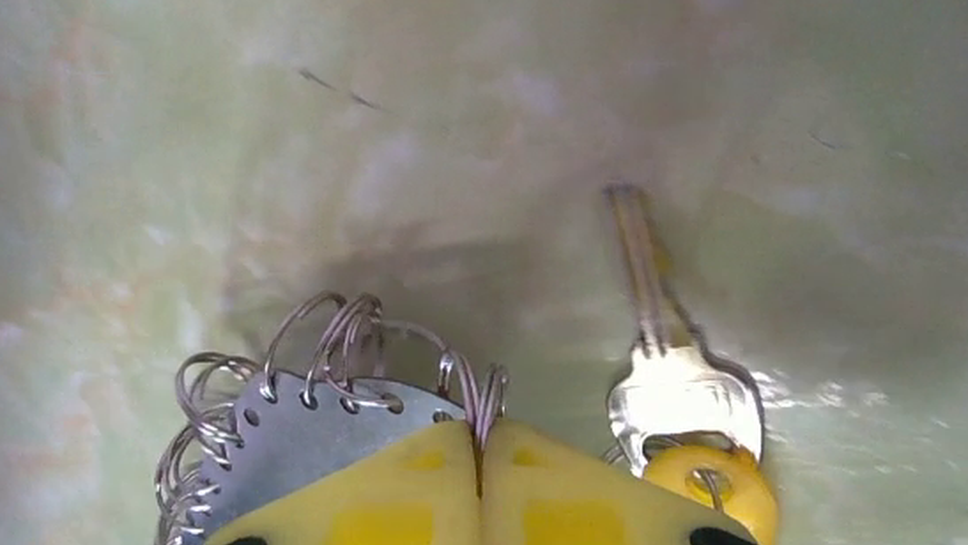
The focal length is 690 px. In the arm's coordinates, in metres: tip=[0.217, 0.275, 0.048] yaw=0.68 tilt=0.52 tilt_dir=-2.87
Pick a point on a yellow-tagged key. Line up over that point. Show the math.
Yellow-tagged key: at (682, 391)
Where the gripper would land: (571, 347)
Offset right in the image ≈ 0.020 m
Offset up in the image ≈ -0.004 m
Image right, in the arm's axes = (cos(yaw), sin(yaw)) = (cos(0.68), sin(0.68)) = (0.778, 0.629)
Image up, in the arm's axes = (-sin(yaw), cos(yaw)) = (-0.629, 0.778)
Move = offset right · image right + offset up · image up = 0.020 · (0.778, 0.629) + (-0.004) · (-0.629, 0.778) = (0.018, 0.009) m
Target = tip + move = (0.217, 0.275) + (0.018, 0.009) = (0.235, 0.284) m
Distance to move = √(0.018² + 0.009²) = 0.02012 m
Lined up before moving (within 0.02 m)? 0.02012 ≥ 0.02, so no
